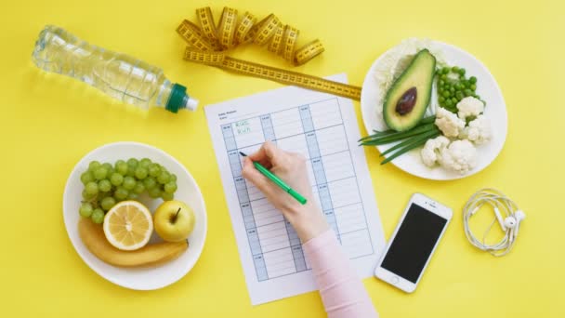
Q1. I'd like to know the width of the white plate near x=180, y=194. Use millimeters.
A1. 219 millimeters

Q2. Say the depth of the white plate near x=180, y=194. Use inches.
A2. 43.3 inches

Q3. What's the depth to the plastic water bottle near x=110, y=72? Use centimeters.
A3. 110.8 centimeters

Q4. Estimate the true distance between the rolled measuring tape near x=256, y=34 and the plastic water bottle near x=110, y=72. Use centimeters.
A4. 22.0 centimeters

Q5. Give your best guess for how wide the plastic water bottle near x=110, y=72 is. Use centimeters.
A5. 5.8 centimeters

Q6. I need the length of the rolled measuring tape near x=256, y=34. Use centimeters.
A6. 27.8 centimeters

